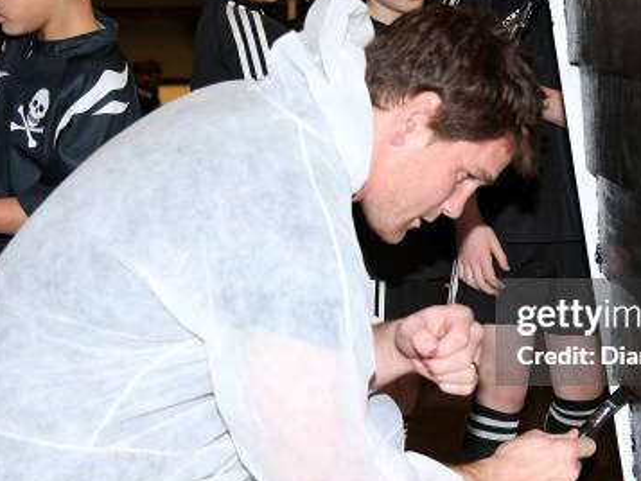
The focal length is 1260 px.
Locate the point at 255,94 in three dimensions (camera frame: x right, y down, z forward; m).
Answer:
(-0.07, -0.15, 1.31)

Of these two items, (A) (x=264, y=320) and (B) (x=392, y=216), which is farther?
(B) (x=392, y=216)

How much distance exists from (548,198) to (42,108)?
0.95 metres

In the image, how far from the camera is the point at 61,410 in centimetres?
127

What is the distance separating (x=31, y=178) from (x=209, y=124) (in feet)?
3.21

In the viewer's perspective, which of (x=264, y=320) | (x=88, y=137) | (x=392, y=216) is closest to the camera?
(x=264, y=320)

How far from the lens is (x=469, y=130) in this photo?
1.31 meters

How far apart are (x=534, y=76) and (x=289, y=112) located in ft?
0.98

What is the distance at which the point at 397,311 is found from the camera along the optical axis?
101 inches

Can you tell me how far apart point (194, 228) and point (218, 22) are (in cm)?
122

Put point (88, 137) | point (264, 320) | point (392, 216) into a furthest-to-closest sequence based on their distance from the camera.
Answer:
1. point (88, 137)
2. point (392, 216)
3. point (264, 320)

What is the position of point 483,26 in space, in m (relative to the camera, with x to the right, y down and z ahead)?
(0.18, -0.24, 1.37)

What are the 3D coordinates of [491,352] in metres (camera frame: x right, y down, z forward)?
(0.33, 0.22, 2.45)

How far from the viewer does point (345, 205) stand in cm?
125

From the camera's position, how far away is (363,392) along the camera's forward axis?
124cm

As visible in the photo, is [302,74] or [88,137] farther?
[88,137]

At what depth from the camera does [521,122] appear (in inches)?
53.7

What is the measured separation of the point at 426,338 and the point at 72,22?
1.03 metres

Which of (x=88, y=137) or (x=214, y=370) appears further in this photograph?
(x=88, y=137)

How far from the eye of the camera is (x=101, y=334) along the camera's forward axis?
1.24 metres

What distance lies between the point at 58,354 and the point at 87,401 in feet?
0.18

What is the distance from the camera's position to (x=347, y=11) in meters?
1.34

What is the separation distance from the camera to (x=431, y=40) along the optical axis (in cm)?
132
